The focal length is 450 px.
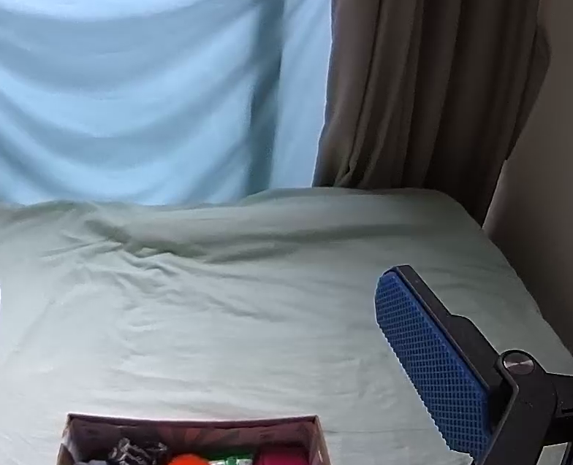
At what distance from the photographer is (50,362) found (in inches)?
24.92

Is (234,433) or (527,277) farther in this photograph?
(527,277)

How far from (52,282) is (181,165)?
543 millimetres

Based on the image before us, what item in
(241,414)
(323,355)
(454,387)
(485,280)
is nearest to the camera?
(454,387)

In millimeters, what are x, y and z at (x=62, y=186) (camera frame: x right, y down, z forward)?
(-622, -115, 1141)

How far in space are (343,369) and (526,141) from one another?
0.77 metres

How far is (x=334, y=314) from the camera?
2.678 ft

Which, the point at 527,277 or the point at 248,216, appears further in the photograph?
the point at 527,277

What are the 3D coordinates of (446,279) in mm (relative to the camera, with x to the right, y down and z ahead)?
(337, 108, 903)

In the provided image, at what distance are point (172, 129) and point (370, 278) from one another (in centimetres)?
63.6

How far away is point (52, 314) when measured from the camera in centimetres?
70.6

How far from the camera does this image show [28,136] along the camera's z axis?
103.2cm

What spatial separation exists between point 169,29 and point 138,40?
0.08 metres

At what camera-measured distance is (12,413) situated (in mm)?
541

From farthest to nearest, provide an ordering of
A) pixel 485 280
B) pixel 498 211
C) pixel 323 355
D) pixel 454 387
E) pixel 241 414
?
pixel 498 211, pixel 485 280, pixel 323 355, pixel 241 414, pixel 454 387

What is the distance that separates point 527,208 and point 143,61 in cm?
106.4

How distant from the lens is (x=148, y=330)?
73.1 centimetres

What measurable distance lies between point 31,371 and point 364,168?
0.84 m

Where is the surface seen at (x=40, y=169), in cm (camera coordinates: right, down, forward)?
(-67.2, -15.6, 109.5)

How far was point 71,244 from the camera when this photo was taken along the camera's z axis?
0.85 meters

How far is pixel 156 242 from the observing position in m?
0.87

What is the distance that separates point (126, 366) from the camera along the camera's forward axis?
664mm

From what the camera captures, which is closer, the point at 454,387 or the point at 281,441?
the point at 454,387
